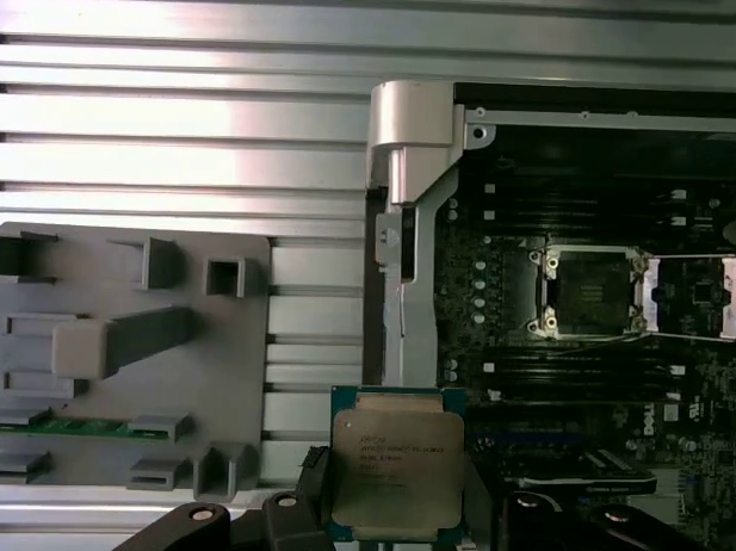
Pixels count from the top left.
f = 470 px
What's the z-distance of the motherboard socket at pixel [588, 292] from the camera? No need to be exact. approximately 15 inches
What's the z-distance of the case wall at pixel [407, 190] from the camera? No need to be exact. approximately 9 inches
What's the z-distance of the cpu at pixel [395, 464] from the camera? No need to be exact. approximately 6 inches
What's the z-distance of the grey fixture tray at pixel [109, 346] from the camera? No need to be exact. approximately 10 inches
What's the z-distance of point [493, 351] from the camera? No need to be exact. approximately 15 inches
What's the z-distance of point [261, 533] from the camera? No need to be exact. approximately 4 inches
